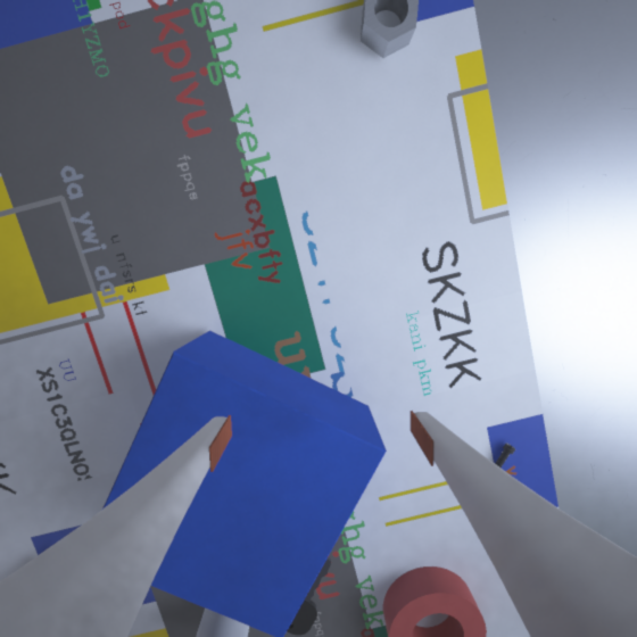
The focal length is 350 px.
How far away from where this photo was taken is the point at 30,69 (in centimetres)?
18.2

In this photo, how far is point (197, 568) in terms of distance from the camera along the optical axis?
163 mm

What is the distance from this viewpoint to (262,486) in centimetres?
15.7

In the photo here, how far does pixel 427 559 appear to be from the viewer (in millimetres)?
225

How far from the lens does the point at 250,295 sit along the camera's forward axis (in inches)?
7.87

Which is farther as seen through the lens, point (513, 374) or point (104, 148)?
point (513, 374)

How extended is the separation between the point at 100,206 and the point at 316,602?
0.278 m

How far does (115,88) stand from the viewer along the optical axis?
0.603 ft

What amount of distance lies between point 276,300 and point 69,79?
0.159m

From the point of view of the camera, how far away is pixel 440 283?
0.657 ft

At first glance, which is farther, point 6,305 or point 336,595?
point 336,595

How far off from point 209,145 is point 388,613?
298 mm

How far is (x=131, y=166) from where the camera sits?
0.189 m

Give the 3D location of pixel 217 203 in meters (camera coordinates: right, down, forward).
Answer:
(-0.056, -0.064, 0.193)

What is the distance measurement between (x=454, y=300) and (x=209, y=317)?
142 millimetres

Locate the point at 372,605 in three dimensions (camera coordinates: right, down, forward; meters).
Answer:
(0.036, 0.189, 0.229)
